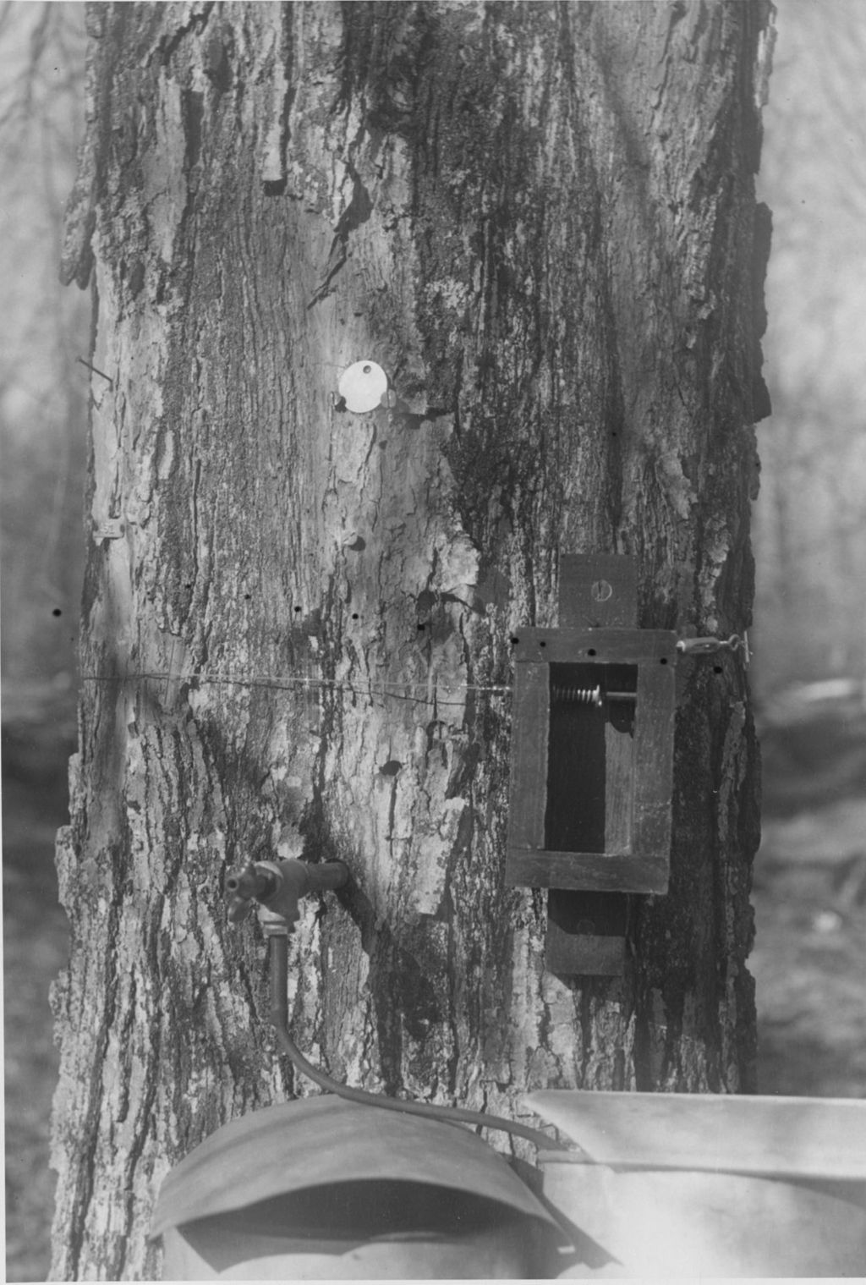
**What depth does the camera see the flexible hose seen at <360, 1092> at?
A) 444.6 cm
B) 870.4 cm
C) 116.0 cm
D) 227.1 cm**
C

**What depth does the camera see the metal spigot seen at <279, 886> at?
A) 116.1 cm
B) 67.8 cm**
A

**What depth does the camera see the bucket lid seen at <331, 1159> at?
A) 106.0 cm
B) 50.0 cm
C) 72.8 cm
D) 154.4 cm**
A

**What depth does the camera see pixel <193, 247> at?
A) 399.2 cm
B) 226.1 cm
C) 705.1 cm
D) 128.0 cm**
D

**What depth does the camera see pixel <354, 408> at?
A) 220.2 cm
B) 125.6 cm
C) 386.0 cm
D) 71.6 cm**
B

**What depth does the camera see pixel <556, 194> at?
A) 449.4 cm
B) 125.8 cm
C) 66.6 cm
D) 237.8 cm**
B

